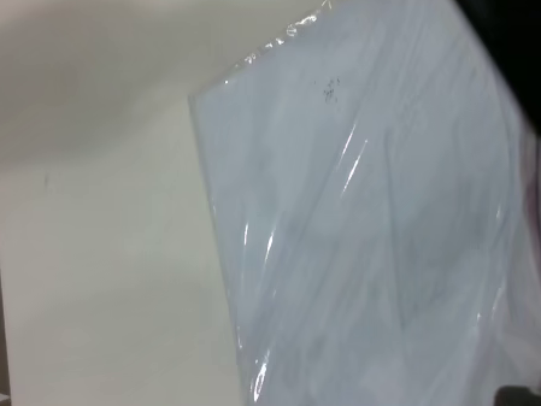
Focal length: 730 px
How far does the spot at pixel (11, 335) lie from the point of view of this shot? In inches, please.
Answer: About 15 in from the camera.
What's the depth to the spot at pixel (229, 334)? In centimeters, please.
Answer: Roughly 34 cm from the viewpoint.
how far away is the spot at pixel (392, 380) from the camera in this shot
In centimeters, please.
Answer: 30 cm, roughly.
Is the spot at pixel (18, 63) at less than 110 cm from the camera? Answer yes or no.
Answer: Yes
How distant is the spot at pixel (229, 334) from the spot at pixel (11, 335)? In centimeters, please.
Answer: About 12 cm apart.
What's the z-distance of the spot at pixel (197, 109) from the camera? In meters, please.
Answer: Close to 0.40 m.
